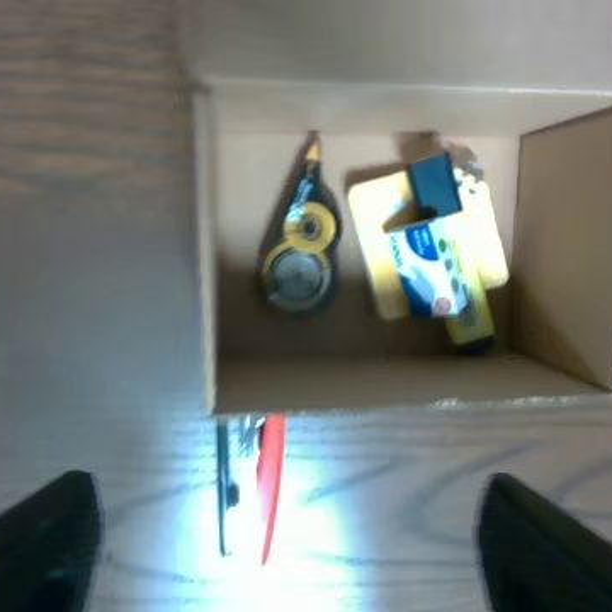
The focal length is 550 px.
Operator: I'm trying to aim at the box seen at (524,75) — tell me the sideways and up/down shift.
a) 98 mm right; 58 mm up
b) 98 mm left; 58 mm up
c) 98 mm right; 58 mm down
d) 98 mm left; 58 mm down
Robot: a)
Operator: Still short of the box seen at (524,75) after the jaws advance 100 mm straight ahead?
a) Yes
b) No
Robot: a)
